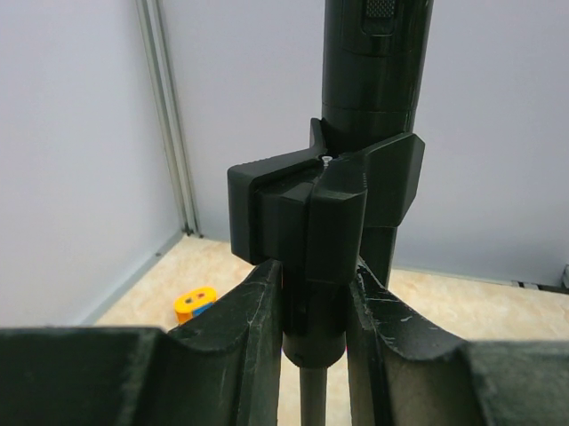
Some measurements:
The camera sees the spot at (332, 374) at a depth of 48.0 centimetres.
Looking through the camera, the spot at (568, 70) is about 49.9 centimetres away.
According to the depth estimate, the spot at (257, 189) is 10.1 centimetres from the camera.
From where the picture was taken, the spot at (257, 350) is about 7.5 centimetres away.
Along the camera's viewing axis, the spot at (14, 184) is 48.2 centimetres out.
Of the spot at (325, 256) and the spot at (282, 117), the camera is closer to the spot at (325, 256).
